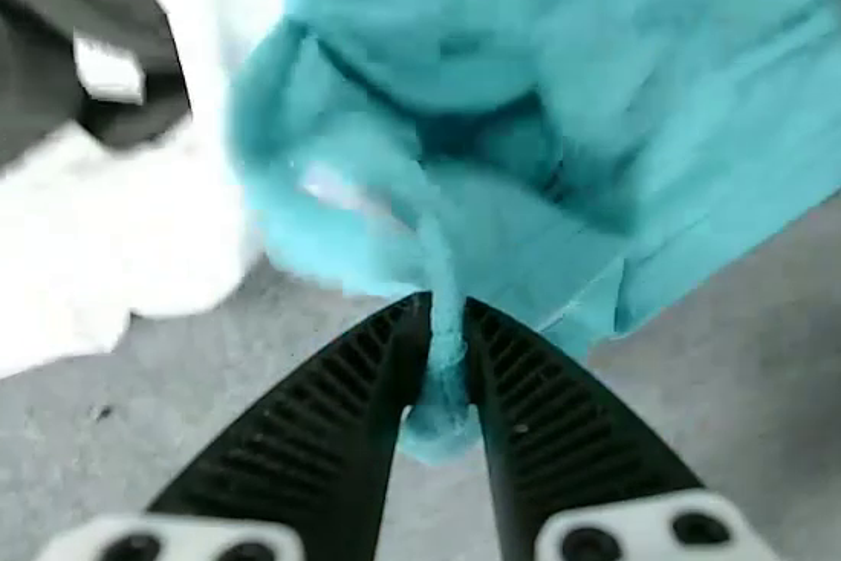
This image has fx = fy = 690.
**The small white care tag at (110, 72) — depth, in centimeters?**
About 20.4cm.

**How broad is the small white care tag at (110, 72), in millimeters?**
I'd estimate 20mm.

